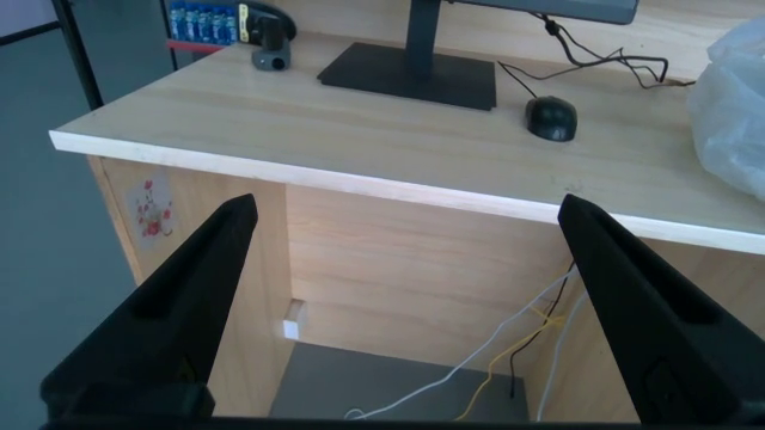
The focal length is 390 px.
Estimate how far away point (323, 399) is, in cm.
108.8
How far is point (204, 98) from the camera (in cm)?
42.4
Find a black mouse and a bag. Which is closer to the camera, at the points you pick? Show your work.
Black mouse: pixel (551, 112), depth ≈ 42.3 cm
Bag: pixel (726, 99), depth ≈ 37.0 cm
Depths: 37.0 < 42.3
Closer: bag
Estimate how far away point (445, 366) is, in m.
1.192
